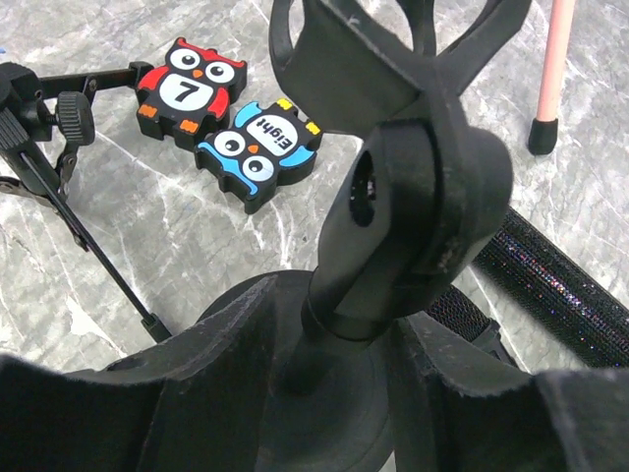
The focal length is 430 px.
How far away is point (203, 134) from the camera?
0.854 feet

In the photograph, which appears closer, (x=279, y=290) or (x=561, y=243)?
(x=279, y=290)

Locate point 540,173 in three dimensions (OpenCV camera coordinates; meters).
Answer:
(0.171, -0.047, 0.308)

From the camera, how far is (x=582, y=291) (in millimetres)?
228

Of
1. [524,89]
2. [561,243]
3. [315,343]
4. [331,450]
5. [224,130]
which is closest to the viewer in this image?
[315,343]

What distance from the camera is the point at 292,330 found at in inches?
8.34

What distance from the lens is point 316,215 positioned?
0.862 ft

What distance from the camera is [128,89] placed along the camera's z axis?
0.279 m

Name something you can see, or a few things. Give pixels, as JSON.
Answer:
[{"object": "ring mount", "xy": [20, 137]}]

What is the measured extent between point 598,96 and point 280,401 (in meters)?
0.373

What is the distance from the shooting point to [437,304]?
20.2cm

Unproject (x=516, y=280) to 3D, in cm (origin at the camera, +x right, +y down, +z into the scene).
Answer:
(11.6, 2.6, 23.4)

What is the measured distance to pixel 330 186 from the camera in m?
0.274

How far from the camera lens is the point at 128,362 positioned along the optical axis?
0.081m

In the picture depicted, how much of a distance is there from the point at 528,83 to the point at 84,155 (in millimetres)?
341

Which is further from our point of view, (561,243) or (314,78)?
(561,243)

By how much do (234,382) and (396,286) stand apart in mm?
53
